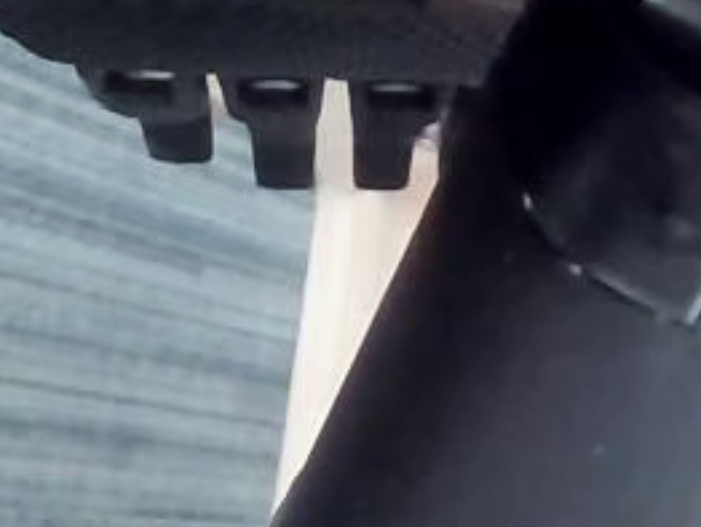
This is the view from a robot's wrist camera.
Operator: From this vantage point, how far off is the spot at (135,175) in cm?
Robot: Approximately 58.7 centimetres
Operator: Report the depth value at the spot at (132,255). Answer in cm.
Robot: Approximately 57.5 centimetres
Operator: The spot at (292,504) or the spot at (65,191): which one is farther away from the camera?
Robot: The spot at (65,191)
